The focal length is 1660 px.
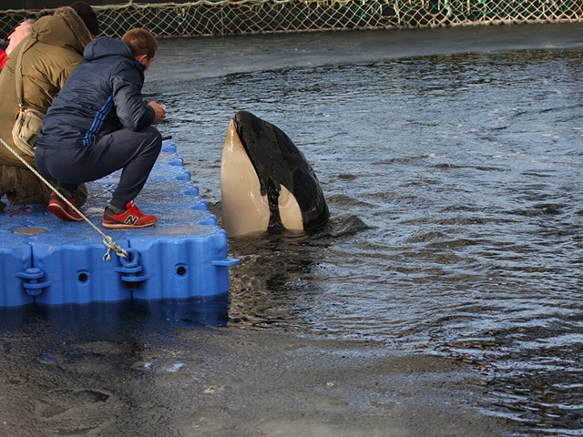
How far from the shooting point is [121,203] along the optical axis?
10.1 m

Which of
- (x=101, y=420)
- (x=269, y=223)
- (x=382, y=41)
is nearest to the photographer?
(x=101, y=420)

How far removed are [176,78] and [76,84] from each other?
19.4 metres

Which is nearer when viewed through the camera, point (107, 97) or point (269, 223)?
point (107, 97)

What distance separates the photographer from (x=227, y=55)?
35397mm

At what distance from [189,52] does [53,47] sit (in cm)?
2638

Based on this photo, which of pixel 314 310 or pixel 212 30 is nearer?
pixel 314 310

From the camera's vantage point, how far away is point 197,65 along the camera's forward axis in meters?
32.5

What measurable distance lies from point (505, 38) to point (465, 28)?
5.27 metres

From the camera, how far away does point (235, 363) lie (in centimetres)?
807

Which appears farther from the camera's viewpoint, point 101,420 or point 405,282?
point 405,282

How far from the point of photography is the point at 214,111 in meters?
23.0

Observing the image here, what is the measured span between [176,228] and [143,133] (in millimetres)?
618

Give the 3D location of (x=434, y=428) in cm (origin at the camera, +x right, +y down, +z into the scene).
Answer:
(58, 85, 673)

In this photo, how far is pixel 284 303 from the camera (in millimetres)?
9698

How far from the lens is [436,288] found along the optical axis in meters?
10.1

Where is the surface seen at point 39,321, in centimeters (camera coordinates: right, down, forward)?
(-139, 57, 915)

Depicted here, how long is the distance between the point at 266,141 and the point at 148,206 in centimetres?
152

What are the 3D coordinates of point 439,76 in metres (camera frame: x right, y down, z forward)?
(2.46, -2.35, 27.66)

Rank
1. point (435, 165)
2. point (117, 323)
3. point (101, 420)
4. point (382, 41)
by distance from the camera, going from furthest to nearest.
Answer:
point (382, 41) → point (435, 165) → point (117, 323) → point (101, 420)

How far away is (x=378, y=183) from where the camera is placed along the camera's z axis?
15.3m

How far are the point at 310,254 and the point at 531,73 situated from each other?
1651cm

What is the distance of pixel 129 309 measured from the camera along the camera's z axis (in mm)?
9496
